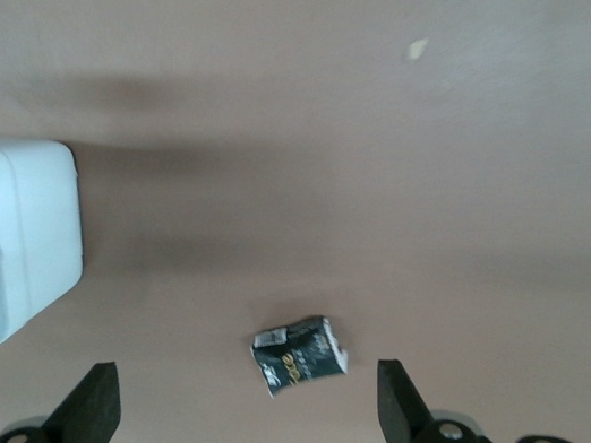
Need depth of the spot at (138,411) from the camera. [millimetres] 458mm.
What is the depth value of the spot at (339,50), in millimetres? 350mm.
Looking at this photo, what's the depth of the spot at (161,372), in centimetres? 44.4cm.
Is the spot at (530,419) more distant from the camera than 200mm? Yes.
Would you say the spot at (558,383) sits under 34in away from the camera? Yes.
